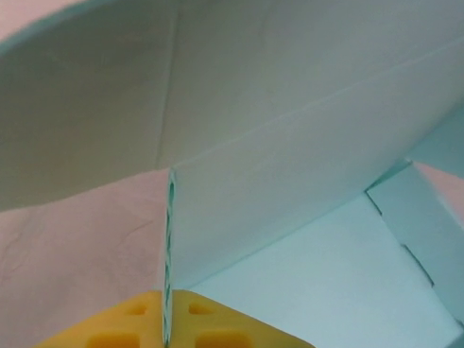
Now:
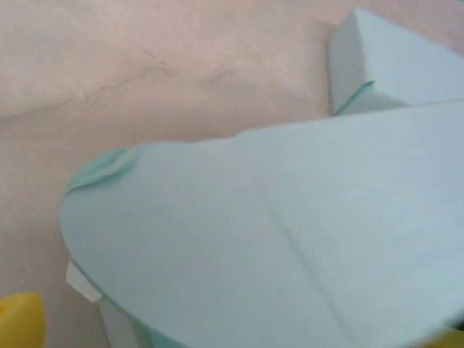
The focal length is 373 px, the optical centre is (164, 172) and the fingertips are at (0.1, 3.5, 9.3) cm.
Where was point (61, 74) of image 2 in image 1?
out of view
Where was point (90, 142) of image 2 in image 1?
[21, 322]
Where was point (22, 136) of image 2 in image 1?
out of view
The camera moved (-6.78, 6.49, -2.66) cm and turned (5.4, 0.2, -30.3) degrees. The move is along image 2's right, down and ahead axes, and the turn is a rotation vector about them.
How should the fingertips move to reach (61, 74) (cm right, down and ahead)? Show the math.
In image 1: out of view, so can't triangulate
Depth by eye ≈ 23.4 cm
Right of the camera = (x - centre x) * depth / focal length = (61 - 164) * 23.4 / 373 = -6.5 cm
Down from the camera = (y - centre y) * depth / focal length = (74 - 172) * 23.4 / 373 = -6.1 cm
From the fingertips = (right, down, depth) - fingertips = (-6.5, -6.1, 23.4) - (0.1, 3.5, 9.3) = (-6.6, -9.6, 14.1) cm
Between the fingers? no
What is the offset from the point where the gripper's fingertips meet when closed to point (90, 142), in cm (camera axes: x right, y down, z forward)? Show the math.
In image 1: (21, 322)
Lens distortion: small
With the camera's turn undone = (21, 322) rotated by (-5.4, -0.2, 30.3) degrees = (-52, 265)
Disparity in x = -52 - 90 = -142 px
Pixels from centre = -52 - 164 = -216 px
Depth = (focal length * move right - pixels from centre * move ahead) / disparity = (373 * (-6.78) - (-216) * (-2.66)) / (-142) = (-2528.94 - 574.56) / (-142) = -3103.5 / (-142) = 21.9 cm
Right of the camera = (x - centre x) * depth / focal length = (90 - 164) * 21.9 / 373 = -4.3 cm
Down from the camera = (y - centre y) * depth / focal length = (142 - 172) * 21.9 / 373 = -1.8 cm
From the fingertips = (right, down, depth) - fingertips = (-4.3, -1.8, 21.9) - (0.1, 3.5, 9.3) = (-4.4, -5.3, 12.6) cm
Between the fingers? no
